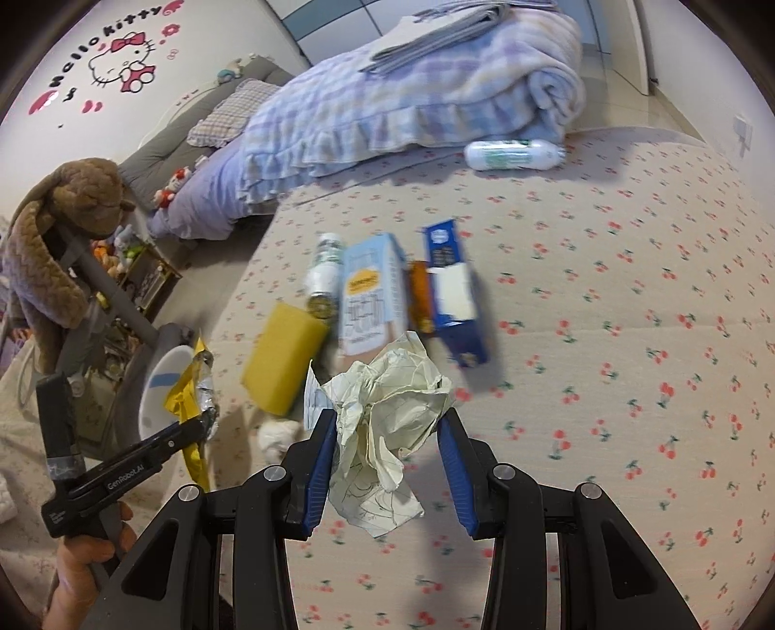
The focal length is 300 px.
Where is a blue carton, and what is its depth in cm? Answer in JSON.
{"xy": [456, 316], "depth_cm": 16.3}
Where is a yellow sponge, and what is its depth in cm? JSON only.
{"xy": [291, 338], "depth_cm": 23.0}
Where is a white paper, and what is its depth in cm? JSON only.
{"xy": [388, 403], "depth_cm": 11.1}
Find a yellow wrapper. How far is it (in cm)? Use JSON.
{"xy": [181, 399], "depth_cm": 23.1}
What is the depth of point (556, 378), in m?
0.17
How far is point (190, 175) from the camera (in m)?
1.04
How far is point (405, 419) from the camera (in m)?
0.11
